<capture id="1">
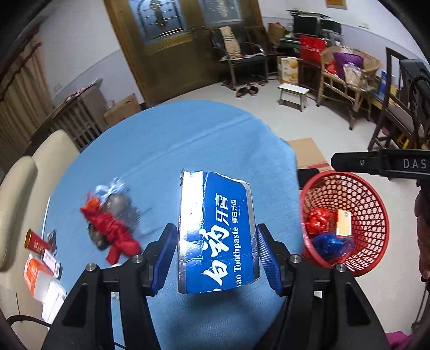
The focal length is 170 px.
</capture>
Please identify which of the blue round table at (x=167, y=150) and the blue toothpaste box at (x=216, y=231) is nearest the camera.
blue toothpaste box
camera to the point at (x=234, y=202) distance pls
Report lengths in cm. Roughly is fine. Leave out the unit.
12
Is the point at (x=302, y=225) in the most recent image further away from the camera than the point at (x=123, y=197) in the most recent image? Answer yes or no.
No
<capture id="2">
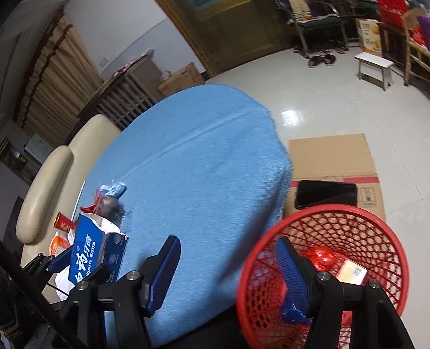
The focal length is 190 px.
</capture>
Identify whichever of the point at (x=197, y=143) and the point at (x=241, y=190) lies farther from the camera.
point at (x=197, y=143)
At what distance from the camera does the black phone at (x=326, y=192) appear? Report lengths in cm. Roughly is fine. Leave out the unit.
36
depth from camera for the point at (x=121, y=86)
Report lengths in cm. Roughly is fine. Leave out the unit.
186
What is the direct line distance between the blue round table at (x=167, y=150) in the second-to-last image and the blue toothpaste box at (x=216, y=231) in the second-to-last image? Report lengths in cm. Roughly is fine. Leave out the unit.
34
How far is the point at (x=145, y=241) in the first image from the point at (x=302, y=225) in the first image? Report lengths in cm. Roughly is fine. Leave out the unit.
26
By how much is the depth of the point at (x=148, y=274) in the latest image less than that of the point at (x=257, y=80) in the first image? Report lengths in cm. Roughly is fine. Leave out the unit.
207
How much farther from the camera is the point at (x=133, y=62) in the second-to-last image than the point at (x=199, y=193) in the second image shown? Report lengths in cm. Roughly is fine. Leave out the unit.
141
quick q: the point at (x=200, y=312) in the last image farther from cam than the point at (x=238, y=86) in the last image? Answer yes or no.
No
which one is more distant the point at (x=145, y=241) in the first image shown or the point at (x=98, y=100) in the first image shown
point at (x=98, y=100) in the first image shown
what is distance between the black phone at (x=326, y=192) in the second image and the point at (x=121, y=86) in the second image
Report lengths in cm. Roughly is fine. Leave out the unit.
233
